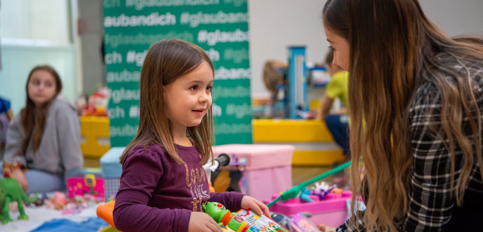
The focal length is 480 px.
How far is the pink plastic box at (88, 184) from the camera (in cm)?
306.2
